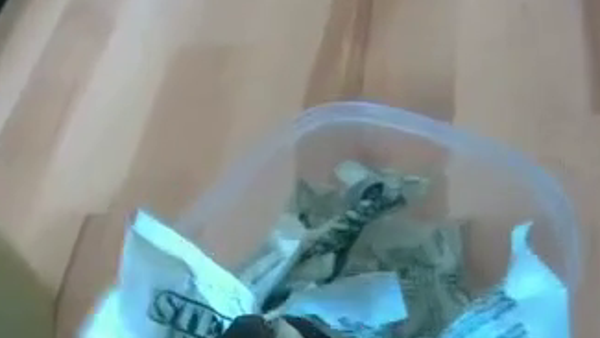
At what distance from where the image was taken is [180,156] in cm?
25.4

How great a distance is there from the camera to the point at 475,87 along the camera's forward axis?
241 millimetres

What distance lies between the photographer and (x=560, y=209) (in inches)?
7.93

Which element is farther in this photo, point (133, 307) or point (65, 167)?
point (65, 167)

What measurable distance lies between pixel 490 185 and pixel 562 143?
1.11 inches

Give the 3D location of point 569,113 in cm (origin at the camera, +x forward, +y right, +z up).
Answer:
(22.3, 9.2, 1.8)

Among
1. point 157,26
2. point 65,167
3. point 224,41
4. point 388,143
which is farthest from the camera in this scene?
point 157,26

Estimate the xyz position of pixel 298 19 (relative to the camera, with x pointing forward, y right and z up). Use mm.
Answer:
(291, -2, 69)

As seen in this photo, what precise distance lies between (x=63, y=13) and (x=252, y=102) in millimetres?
156

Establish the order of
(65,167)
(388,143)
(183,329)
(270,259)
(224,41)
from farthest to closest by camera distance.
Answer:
1. (224,41)
2. (65,167)
3. (388,143)
4. (270,259)
5. (183,329)

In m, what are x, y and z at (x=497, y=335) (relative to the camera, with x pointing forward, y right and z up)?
(0.127, 0.040, -0.035)

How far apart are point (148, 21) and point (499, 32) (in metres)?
0.17

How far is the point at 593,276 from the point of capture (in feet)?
0.61

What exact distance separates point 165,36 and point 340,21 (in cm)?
9.0

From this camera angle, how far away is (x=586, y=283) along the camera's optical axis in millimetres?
185

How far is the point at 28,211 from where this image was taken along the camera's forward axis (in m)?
0.26

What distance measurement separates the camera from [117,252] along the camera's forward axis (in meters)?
0.23

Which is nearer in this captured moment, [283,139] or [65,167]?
[283,139]

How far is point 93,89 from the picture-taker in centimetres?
29.6

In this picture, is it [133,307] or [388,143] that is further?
[388,143]

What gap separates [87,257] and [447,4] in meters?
0.18

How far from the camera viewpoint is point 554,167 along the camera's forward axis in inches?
8.33

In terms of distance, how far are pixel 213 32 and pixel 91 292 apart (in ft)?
0.47
